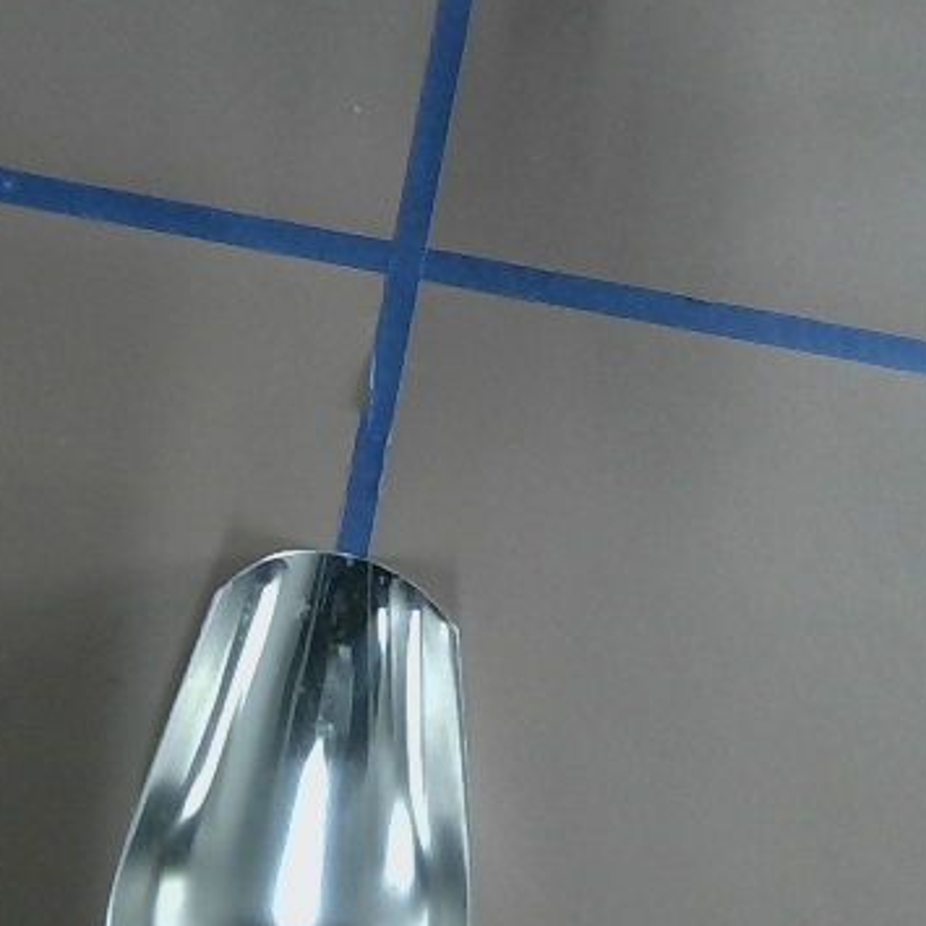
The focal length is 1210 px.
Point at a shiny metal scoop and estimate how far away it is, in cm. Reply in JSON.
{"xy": [290, 885], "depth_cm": 33.0}
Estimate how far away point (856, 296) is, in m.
0.361
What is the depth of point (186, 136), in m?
0.350
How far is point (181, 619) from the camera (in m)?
0.353
